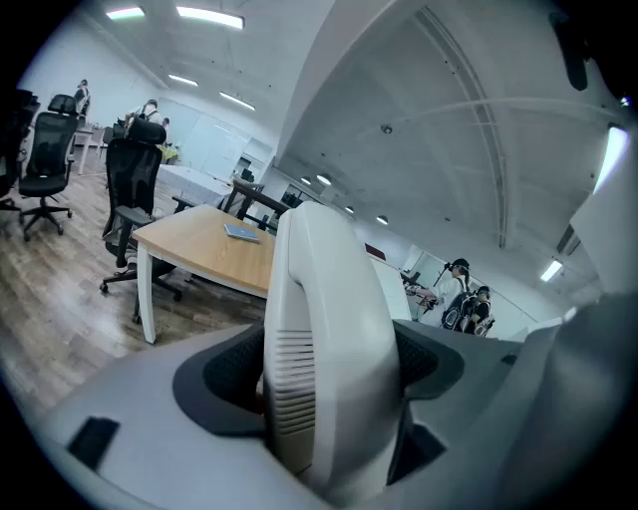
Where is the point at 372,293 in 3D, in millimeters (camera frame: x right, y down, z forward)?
(28, 23, 78)

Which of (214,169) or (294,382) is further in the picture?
(214,169)

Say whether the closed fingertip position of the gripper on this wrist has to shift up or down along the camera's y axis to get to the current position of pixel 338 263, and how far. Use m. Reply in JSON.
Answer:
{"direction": "up", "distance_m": 0.047}

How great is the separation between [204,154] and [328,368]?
6085 millimetres

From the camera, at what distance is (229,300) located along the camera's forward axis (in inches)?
50.28

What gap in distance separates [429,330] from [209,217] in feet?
3.783

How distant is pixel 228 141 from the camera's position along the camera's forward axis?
12.181ft

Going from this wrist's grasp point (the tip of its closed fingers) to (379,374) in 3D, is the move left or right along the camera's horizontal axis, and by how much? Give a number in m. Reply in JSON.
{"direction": "right", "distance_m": 0.018}

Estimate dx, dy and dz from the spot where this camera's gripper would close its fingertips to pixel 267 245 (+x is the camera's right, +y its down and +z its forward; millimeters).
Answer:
(-378, -96, 906)

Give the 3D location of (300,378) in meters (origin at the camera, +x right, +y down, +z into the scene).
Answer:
(-0.011, 0.067, 0.066)

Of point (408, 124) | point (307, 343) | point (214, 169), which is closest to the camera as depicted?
point (307, 343)

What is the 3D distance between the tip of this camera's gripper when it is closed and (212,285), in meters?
1.624

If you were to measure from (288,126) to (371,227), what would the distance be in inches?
219.82

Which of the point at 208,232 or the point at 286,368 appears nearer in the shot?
the point at 286,368

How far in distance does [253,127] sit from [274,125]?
664 millimetres

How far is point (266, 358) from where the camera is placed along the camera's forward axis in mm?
70

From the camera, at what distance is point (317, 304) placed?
0.229 feet

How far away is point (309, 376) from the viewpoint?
0.068 meters

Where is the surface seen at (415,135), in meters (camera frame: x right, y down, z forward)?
(1.792, -2.205, 2.166)

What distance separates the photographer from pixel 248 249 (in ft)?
2.647

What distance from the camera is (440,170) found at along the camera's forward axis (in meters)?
2.571

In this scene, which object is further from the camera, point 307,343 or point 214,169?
point 214,169

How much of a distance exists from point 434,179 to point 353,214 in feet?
14.410

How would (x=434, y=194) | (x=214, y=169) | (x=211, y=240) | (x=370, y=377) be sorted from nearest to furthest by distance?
(x=370, y=377) < (x=211, y=240) < (x=434, y=194) < (x=214, y=169)

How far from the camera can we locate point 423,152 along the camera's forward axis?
7.981 feet

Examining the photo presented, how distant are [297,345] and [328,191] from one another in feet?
24.341

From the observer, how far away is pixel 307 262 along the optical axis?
3.23 inches
